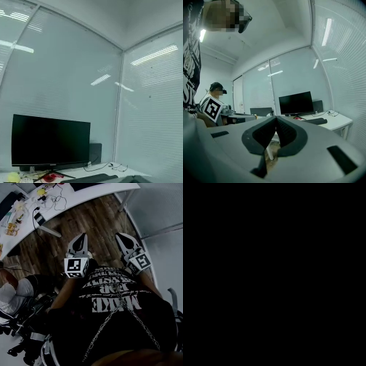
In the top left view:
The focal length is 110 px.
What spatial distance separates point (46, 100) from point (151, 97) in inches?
40.61

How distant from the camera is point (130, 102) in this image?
127.7 centimetres

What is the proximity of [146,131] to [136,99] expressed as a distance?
1.306 ft

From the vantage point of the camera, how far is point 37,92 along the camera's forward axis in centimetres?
105.3

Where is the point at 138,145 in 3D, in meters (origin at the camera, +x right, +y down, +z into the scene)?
(0.469, 0.551, 0.973)

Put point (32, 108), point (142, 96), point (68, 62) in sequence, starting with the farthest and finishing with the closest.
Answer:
point (68, 62), point (142, 96), point (32, 108)

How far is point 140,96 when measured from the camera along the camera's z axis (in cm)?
116.5

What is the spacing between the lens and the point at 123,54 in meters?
1.72

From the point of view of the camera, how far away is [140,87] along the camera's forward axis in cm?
120.8

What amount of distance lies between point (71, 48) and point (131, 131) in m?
1.17

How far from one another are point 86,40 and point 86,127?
106.3 cm

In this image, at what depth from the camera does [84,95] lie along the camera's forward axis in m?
1.27

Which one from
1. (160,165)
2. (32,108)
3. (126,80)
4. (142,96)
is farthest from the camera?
(126,80)

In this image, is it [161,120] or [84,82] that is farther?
[84,82]

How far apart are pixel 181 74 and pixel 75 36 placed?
48.99 inches

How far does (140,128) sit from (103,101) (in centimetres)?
56.7

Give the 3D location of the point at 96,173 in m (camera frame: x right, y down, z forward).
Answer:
(0.002, 0.728, 0.823)

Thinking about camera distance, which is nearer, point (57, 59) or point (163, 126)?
point (163, 126)

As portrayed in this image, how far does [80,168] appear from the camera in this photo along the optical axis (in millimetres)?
953

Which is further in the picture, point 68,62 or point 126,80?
point 126,80

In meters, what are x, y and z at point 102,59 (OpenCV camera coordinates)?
(0.136, -0.432, 1.515)

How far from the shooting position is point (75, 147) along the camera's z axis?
88.1 cm

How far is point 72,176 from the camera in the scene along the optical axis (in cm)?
76.2
